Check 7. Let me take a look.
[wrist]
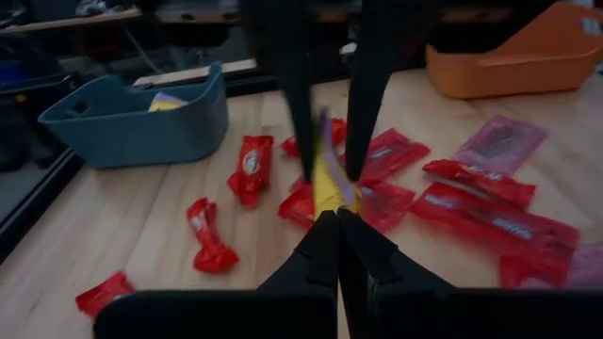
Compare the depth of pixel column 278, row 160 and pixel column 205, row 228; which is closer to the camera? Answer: Pixel column 205, row 228
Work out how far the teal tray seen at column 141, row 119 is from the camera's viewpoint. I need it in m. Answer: 0.330 metres
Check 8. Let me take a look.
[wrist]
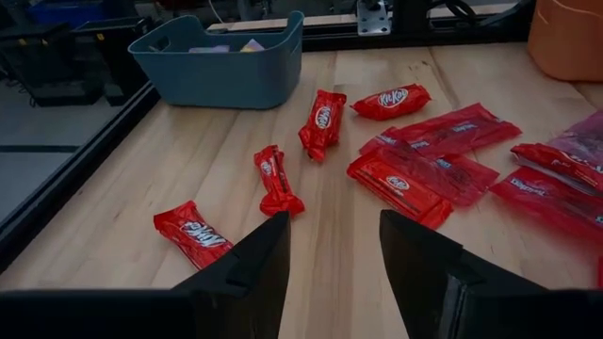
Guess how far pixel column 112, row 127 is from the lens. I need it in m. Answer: 0.353 metres
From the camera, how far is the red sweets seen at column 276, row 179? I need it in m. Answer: 0.259 metres
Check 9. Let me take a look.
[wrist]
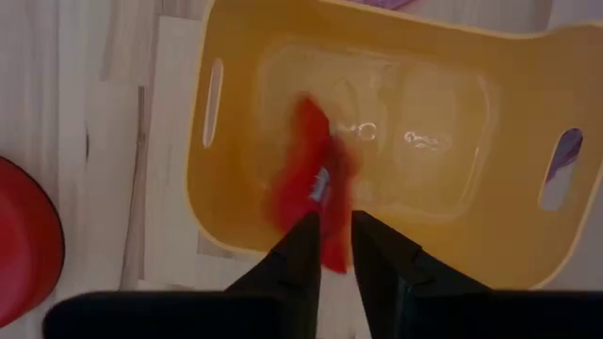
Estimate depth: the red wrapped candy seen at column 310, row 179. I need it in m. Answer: 0.213 metres
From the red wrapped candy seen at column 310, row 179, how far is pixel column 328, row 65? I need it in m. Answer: 0.082 metres
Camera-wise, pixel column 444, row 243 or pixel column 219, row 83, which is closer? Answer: Pixel column 219, row 83
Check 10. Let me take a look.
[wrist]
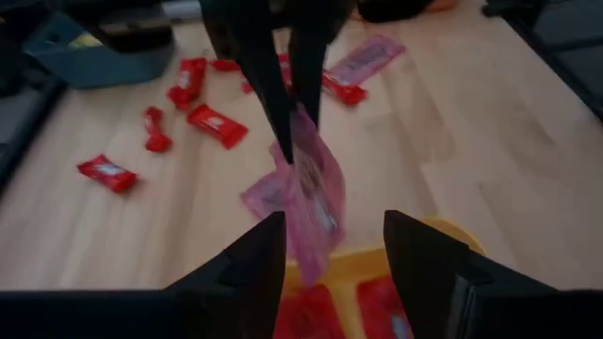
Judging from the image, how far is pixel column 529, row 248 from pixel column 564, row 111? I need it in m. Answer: 0.180 metres
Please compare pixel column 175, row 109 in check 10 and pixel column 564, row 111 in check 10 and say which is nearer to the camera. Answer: Pixel column 564, row 111 in check 10
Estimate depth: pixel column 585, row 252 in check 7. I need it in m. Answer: 0.218 metres
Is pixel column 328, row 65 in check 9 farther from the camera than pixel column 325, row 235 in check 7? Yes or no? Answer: Yes
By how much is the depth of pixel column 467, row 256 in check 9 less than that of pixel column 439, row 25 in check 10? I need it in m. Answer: 0.272 metres
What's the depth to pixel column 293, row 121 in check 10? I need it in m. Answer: 0.149 metres
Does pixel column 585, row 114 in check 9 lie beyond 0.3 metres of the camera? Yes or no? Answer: No
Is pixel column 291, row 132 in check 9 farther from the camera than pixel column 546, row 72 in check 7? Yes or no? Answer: No
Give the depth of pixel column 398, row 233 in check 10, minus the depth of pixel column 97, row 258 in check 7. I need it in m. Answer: -0.188 metres
